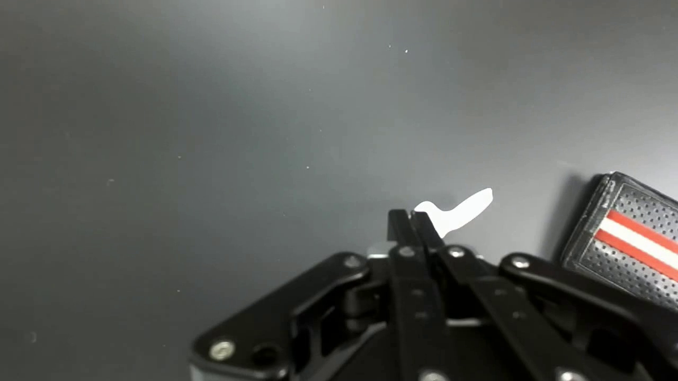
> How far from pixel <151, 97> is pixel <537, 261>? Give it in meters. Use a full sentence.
The straight-line distance between pixel <537, 261> and pixel <151, 97> is 0.340 m.
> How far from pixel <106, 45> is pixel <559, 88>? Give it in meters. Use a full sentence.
The straight-line distance between pixel <559, 88> and pixel <106, 45> is 0.408 m.
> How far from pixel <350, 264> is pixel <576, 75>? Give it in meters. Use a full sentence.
The straight-line distance between pixel <576, 75> and pixel <350, 264> is 0.327 m.
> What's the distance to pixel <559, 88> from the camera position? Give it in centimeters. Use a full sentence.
Pixel <559, 88> appears at a camera distance of 34.1 cm.
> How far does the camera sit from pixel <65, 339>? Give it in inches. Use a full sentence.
Looking through the camera, pixel <65, 339> is about 12.5 in away.
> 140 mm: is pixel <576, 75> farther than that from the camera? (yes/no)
Yes.
